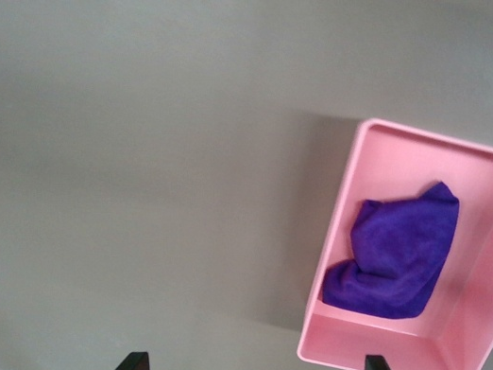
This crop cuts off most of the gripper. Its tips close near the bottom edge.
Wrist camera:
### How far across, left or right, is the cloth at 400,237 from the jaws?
It comes to 17.1 cm right.

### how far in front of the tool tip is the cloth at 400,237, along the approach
33.1 cm from the fingertips.

